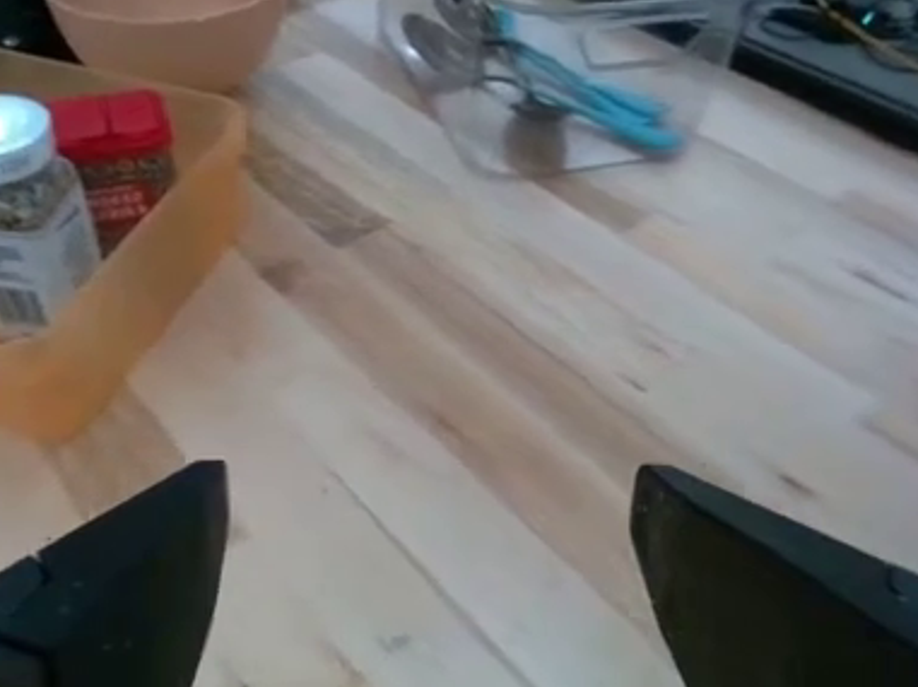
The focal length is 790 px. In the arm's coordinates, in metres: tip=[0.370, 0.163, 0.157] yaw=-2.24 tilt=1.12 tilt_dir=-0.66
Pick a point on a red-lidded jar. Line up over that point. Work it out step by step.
Red-lidded jar: pixel (109, 126)
Spot straight below the gripper: below the picture
Error right in the picture ≈ -0.121 m
Error up in the picture ≈ 0.247 m
Picture right, in the arm's axes = (cos(yaw), sin(yaw)) = (cos(-2.24), sin(-2.24)) = (-0.620, -0.784)
Picture up, in the arm's axes = (-sin(yaw), cos(yaw)) = (0.784, -0.620)
Move = error right · picture right + error up · picture up = -0.121 · (-0.620, -0.784) + 0.247 · (0.784, -0.620) = (0.269, -0.058) m
Goal = tip + move = (0.370, 0.163) + (0.269, -0.058) = (0.639, 0.105) m
Length of the move = √(0.269² + (-0.058)²) = 0.275 m
Lined up before moving (within 0.02 m)? 0.275 ≥ 0.02, so no
